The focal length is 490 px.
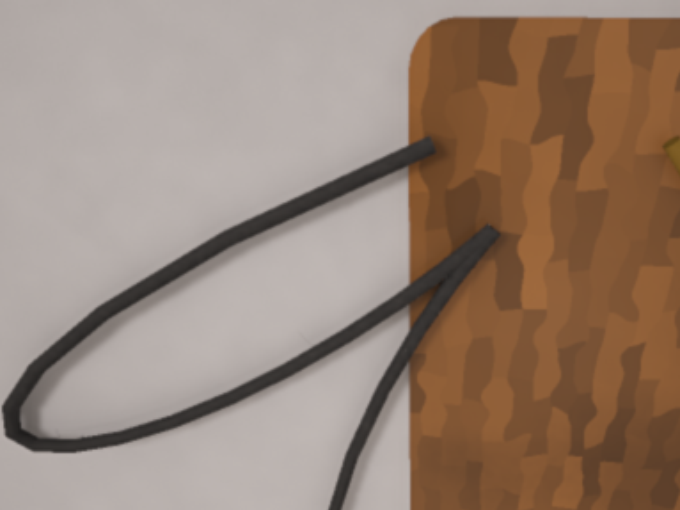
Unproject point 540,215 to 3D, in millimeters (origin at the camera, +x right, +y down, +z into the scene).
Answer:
(68, -13, 160)

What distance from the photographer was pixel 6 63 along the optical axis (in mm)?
171

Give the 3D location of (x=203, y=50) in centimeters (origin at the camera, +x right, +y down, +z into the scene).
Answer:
(-3.8, -5.8, 16.2)

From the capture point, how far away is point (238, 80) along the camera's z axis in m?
0.163

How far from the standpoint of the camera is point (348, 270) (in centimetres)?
17.6

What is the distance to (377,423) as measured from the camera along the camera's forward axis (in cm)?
19.5

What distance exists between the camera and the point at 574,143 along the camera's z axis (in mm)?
152

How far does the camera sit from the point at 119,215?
181 mm

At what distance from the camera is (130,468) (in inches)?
8.47

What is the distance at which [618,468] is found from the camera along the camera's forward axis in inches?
7.32

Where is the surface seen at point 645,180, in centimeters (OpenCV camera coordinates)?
(10.0, -2.4, 15.2)

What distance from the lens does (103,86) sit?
16.9cm
